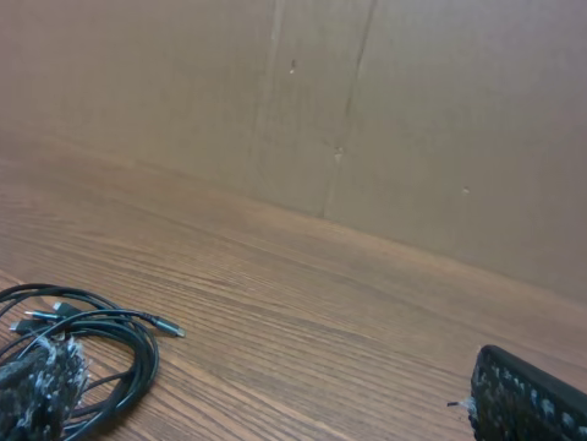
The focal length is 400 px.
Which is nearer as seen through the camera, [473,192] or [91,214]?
[91,214]

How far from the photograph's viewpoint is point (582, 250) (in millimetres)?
547

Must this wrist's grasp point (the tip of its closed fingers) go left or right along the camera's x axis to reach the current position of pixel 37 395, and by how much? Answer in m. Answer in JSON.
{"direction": "left", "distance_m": 0.047}

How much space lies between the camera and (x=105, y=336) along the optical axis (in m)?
0.34

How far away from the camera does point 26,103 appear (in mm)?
824

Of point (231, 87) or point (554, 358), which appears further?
point (231, 87)

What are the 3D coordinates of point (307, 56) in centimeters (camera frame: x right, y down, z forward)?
(2.1, -24.5, 59.4)

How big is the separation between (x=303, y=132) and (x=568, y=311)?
442 millimetres

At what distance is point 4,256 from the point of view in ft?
1.37

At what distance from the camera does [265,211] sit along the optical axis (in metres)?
0.65

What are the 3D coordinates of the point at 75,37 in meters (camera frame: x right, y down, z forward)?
(-0.411, -0.345, 0.727)

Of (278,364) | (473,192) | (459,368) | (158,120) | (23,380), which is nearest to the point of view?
(23,380)

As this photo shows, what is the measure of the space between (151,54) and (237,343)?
0.55 meters

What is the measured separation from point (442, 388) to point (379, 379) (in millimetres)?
58

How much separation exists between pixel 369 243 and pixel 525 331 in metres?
0.23

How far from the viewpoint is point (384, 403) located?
335 millimetres

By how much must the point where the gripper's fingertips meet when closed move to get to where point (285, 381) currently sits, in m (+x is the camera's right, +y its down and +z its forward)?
(-0.004, 0.102, 0.242)

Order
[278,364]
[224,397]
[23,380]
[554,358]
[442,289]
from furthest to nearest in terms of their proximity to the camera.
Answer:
[442,289] > [554,358] > [278,364] > [224,397] > [23,380]

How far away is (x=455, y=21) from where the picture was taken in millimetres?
516

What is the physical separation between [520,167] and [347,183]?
239 mm

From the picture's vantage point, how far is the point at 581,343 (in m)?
0.47

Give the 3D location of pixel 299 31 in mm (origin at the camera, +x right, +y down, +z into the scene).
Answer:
(8, -281, 586)

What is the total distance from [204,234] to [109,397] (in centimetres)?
28.3

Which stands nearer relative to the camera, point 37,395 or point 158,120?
point 37,395

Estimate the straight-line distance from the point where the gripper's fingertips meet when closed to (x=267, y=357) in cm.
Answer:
27.8

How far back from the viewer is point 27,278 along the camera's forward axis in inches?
15.51

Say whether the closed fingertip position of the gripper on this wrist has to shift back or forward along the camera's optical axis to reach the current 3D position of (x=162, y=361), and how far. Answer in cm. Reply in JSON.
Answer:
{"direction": "forward", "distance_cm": 23.6}
